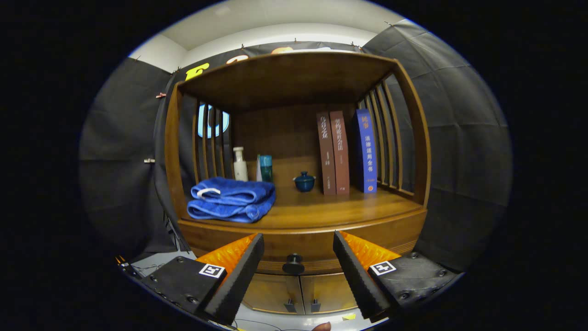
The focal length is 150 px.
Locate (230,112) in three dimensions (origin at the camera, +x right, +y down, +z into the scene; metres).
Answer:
(-0.268, -0.268, 0.513)

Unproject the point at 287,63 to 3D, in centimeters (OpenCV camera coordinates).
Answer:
(-2.1, -26.6, 24.0)

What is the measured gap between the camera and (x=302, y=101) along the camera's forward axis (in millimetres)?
491

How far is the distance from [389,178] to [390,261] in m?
0.36

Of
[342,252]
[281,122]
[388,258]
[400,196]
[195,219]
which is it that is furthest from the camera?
[281,122]

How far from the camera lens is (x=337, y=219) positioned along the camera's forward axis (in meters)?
0.25

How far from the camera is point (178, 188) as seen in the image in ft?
0.85

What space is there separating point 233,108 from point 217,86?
18.8cm

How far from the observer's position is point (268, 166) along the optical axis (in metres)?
0.45

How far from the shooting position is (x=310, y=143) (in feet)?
1.81

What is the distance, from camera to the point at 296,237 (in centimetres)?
21.6

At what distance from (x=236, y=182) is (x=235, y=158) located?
128mm

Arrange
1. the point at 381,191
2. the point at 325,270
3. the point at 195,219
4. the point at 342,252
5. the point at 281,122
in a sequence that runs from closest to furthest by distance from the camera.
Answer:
the point at 342,252 → the point at 325,270 → the point at 195,219 → the point at 381,191 → the point at 281,122

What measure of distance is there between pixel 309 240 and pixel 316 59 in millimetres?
395

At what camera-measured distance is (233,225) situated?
24.3 cm

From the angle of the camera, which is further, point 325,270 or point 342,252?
point 325,270

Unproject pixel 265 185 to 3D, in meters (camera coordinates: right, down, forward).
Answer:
(-0.078, 0.037, 0.358)

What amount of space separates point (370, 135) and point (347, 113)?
8.73 inches

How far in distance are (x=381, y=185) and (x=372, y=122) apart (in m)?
0.23

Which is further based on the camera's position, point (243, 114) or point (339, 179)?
point (243, 114)

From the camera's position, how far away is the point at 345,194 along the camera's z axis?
397mm

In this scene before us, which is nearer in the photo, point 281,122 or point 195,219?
point 195,219

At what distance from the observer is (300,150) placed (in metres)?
0.56
